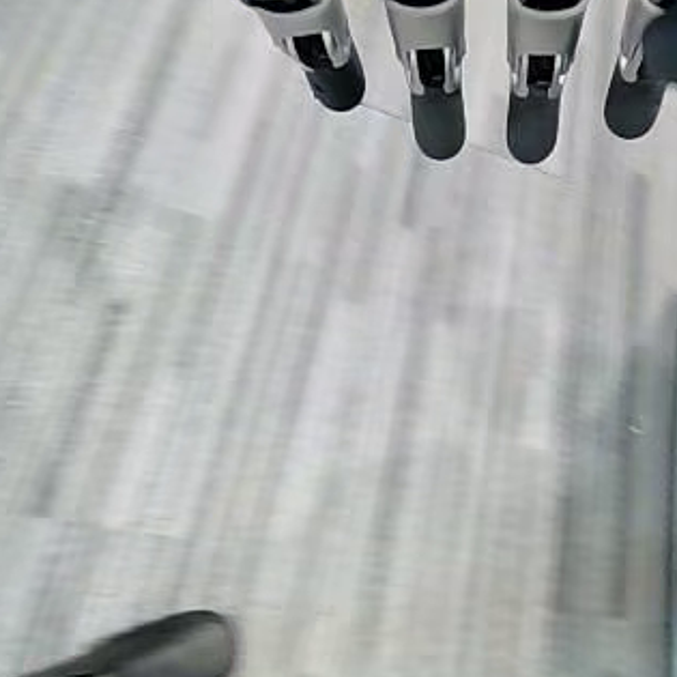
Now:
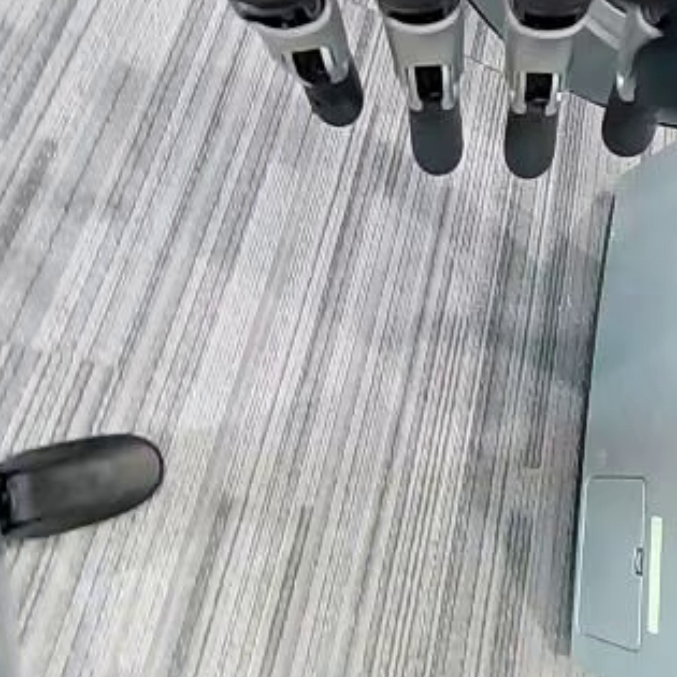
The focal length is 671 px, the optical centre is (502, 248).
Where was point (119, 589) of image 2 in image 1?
out of view
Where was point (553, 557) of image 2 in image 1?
out of view
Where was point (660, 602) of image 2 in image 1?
out of view
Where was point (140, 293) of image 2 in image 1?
[208, 457]
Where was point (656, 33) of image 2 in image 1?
on the gripper
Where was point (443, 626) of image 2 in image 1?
out of view
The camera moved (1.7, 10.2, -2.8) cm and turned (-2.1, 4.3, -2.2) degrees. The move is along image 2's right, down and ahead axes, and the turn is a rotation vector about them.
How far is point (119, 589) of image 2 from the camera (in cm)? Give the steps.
In image 1: out of view, so can't triangulate
Depth by eye ≈ 51.6 cm
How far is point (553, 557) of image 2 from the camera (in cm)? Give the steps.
In image 1: out of view, so can't triangulate
Depth by eye ≈ 67.2 cm
